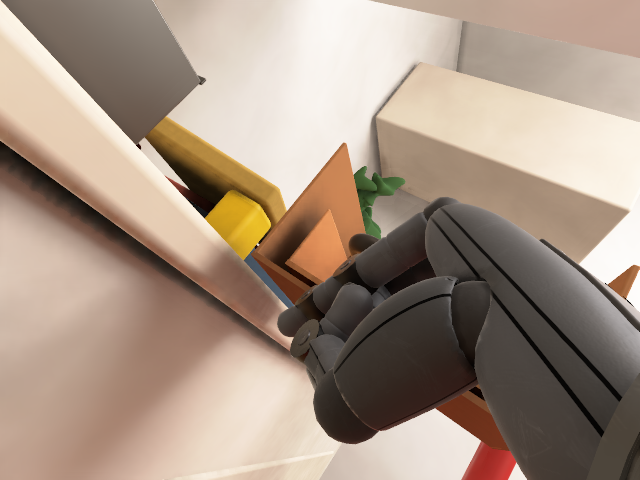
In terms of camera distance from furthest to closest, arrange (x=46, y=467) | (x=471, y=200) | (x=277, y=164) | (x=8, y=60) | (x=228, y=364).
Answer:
(x=471, y=200) > (x=277, y=164) > (x=228, y=364) > (x=46, y=467) > (x=8, y=60)

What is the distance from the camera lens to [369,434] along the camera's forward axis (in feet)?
0.294

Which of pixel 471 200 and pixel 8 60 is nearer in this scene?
pixel 8 60

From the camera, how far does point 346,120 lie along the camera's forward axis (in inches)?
71.42

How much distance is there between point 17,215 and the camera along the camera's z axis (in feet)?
0.465

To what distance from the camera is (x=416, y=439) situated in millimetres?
1810

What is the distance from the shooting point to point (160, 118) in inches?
8.00

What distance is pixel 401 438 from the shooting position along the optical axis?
1825 mm

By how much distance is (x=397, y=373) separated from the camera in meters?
0.078

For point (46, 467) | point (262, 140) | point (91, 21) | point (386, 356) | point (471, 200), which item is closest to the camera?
point (386, 356)

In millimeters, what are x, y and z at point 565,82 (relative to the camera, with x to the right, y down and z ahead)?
(1510, -968, 2297)

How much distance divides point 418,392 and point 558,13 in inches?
34.39

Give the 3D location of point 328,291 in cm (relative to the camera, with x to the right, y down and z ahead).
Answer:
(0.3, 1.9, 13.7)

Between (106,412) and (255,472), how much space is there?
0.378 m

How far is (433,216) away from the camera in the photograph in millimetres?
112

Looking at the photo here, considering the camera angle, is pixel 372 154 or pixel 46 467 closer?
pixel 46 467

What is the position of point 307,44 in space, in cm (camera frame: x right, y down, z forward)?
(-4.5, -71.0, 135.7)

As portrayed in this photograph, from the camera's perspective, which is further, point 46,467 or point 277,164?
point 277,164

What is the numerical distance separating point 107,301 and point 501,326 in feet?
0.628

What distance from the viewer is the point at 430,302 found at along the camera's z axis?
0.078m

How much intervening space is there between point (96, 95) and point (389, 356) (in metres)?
0.176

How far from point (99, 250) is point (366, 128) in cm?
196.9

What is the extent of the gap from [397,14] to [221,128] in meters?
1.102
